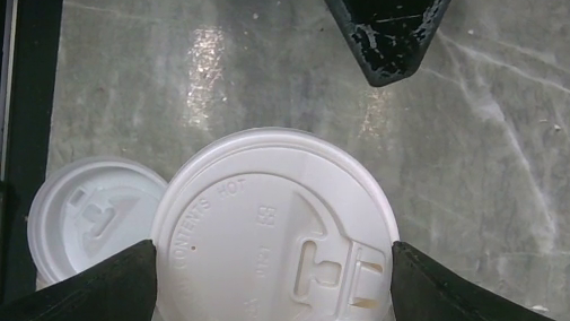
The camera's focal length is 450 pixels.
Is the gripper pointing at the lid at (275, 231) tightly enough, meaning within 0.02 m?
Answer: yes
